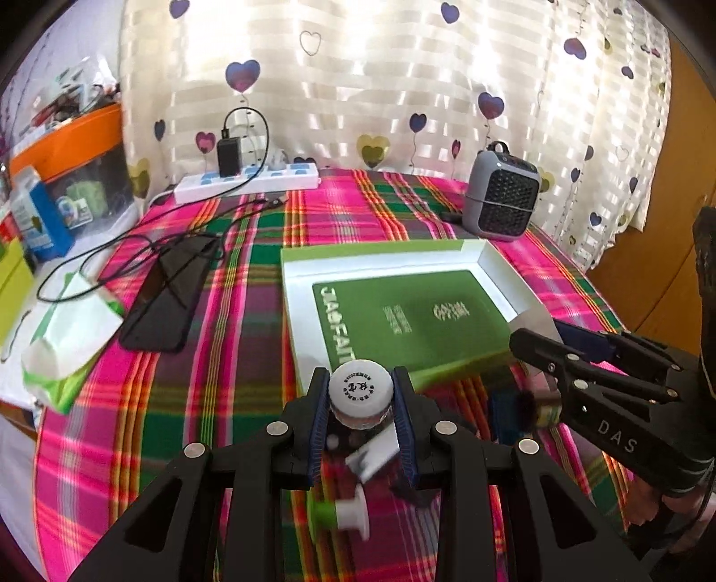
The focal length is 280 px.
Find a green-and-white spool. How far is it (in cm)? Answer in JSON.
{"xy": [340, 515], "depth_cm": 11.9}
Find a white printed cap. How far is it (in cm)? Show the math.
Position in the image: (360, 389)
Edge pixels: (355, 359), (366, 420)
Size in the image = sqrt((366 - 355)**2 + (420 - 359)**2) = 62 px
Real size ~ 2.6 cm
Depth = focal length * real size / size in the image = 280 * 2.6 / 62 = 11.7 cm
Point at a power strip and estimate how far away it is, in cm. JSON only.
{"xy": [246, 179], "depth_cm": 39.4}
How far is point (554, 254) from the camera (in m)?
0.393
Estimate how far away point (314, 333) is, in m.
0.222
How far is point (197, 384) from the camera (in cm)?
17.7
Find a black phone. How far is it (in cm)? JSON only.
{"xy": [165, 295], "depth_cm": 22.3}
